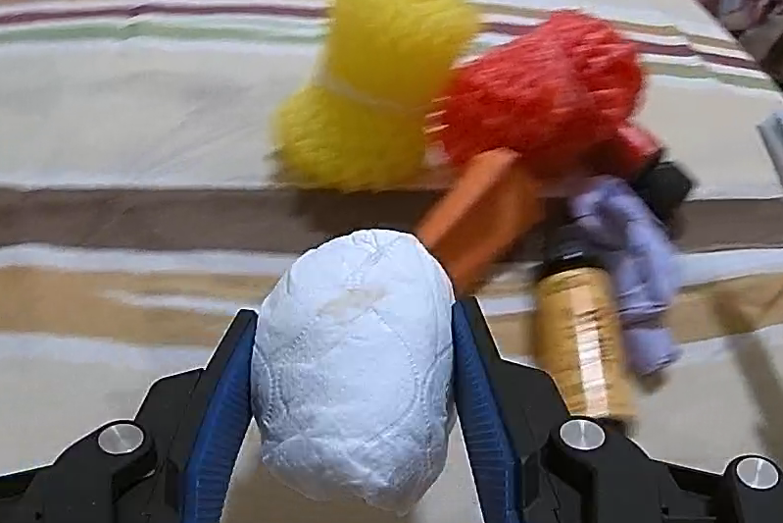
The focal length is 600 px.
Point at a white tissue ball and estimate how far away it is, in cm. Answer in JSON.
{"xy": [349, 376], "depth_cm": 9.5}
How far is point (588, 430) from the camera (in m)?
0.074
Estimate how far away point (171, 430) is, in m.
0.079
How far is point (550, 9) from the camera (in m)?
0.320
